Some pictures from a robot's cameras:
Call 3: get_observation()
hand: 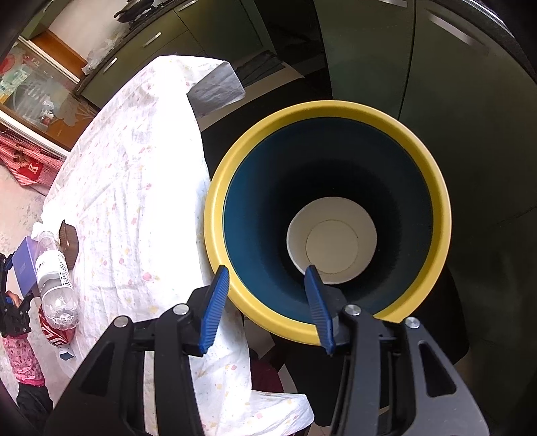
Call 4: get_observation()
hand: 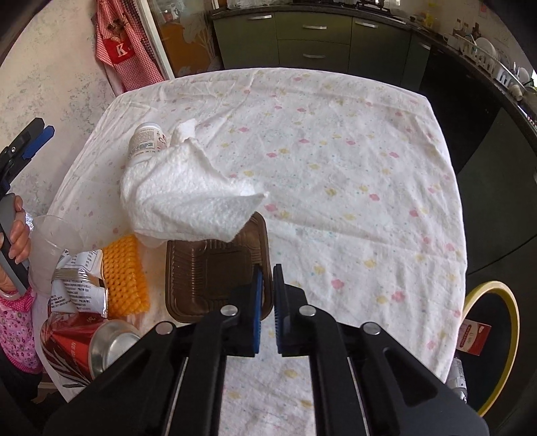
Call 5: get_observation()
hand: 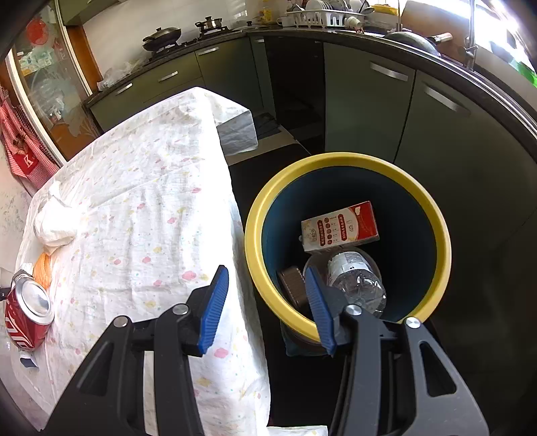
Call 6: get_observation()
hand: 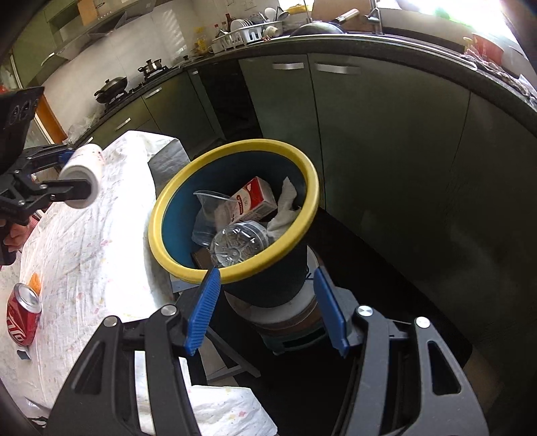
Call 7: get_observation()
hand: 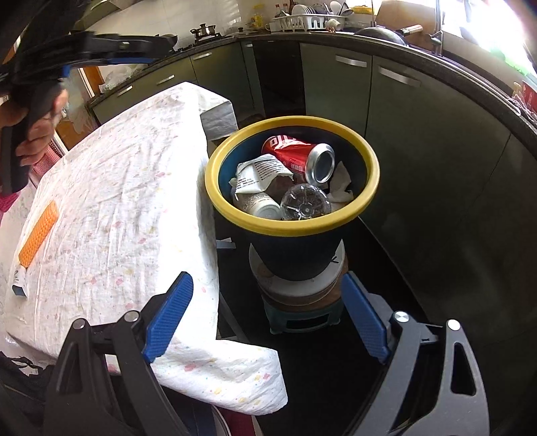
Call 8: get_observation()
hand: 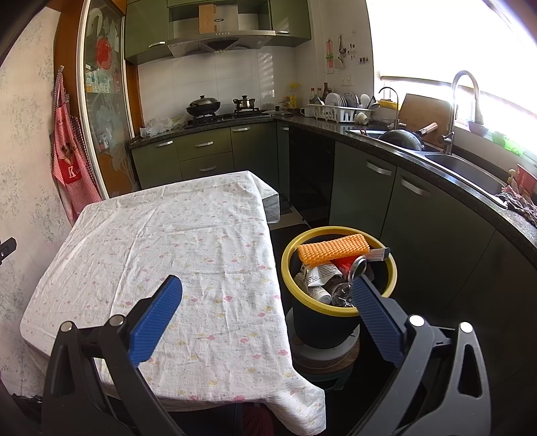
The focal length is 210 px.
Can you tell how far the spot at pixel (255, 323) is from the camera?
23.9 cm
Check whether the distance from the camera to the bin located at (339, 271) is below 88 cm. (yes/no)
yes
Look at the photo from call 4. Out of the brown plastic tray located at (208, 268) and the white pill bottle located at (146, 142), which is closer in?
the brown plastic tray
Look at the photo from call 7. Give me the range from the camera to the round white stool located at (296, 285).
41.5 cm
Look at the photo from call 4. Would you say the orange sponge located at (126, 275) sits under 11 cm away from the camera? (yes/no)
no
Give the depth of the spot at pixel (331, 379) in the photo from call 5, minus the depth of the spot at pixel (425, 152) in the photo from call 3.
43.2 cm
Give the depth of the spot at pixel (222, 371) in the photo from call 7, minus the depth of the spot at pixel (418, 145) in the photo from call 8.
-54.8 cm
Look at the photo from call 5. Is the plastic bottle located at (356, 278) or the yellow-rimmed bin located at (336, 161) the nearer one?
the plastic bottle
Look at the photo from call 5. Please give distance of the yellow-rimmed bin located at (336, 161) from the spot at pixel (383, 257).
17.2 cm
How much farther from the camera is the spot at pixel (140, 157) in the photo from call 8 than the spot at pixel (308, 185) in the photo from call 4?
128.9 cm
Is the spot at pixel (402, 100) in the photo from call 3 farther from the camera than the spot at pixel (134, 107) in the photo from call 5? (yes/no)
no
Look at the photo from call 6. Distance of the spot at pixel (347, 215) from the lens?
78.1 cm
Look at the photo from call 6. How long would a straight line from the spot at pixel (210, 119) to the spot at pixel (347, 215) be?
134.0 cm
